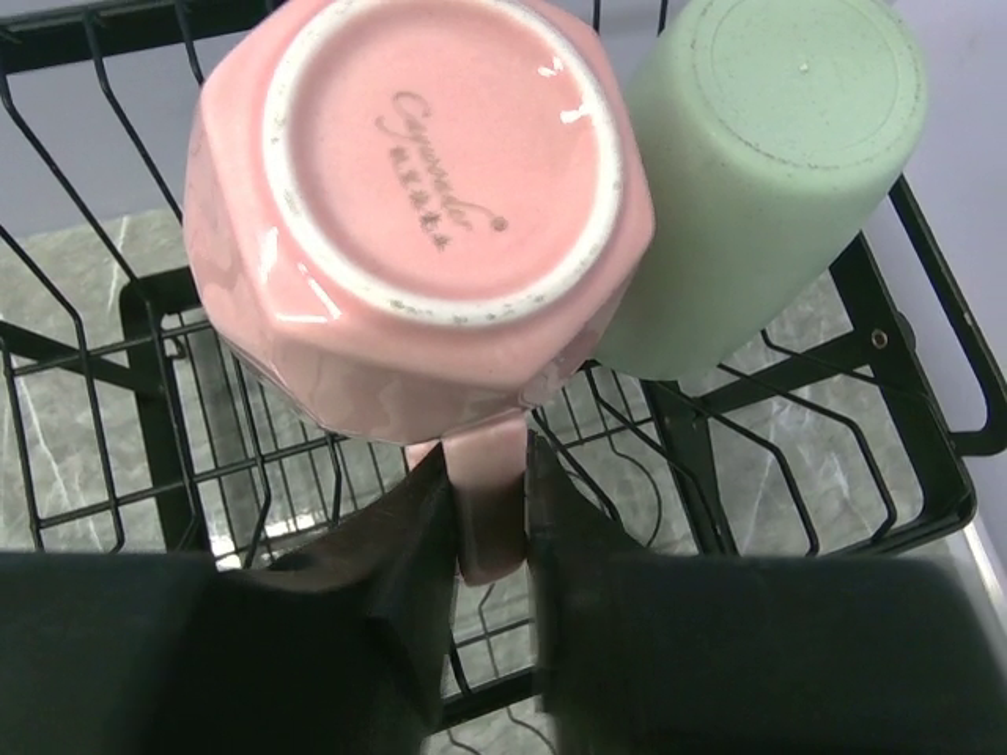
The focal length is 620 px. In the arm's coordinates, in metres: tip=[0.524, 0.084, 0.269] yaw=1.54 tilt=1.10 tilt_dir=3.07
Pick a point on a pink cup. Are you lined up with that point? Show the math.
Pink cup: pixel (420, 213)
Going straight down, the gripper lands at: (493, 451)
Gap right in the image ≈ -0.014 m
Gap up in the image ≈ 0.027 m
Image right, in the arm's axes = (cos(yaw), sin(yaw)) = (cos(1.54), sin(1.54)) = (0.031, 1.000)
Image up, in the arm's axes = (-sin(yaw), cos(yaw)) = (-1.000, 0.031)
Move = gap right · image right + gap up · image up = -0.014 · (0.031, 1.000) + 0.027 · (-1.000, 0.031) = (-0.027, -0.013) m
New position = tip + move = (0.524, 0.084) + (-0.027, -0.013) = (0.497, 0.071) m
Distance to move = √((-0.027)² + (-0.013)²) = 0.030 m
Lined up (within 0.02 m)? 0.030 ≥ 0.02, so no
